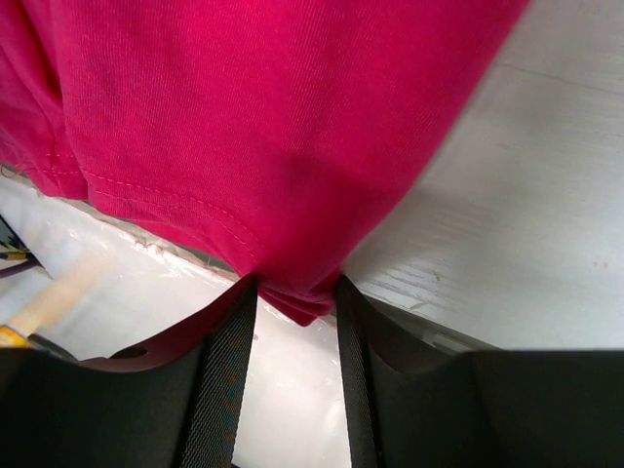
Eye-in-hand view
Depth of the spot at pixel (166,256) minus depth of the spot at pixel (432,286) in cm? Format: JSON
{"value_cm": 6.2}
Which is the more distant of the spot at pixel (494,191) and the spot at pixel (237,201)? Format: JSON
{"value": "spot at pixel (237,201)"}
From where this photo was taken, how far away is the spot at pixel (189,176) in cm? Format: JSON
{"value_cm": 13.3}
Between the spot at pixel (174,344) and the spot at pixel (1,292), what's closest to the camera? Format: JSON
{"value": "spot at pixel (174,344)"}
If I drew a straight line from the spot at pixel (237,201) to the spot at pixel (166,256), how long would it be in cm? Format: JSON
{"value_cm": 7.7}
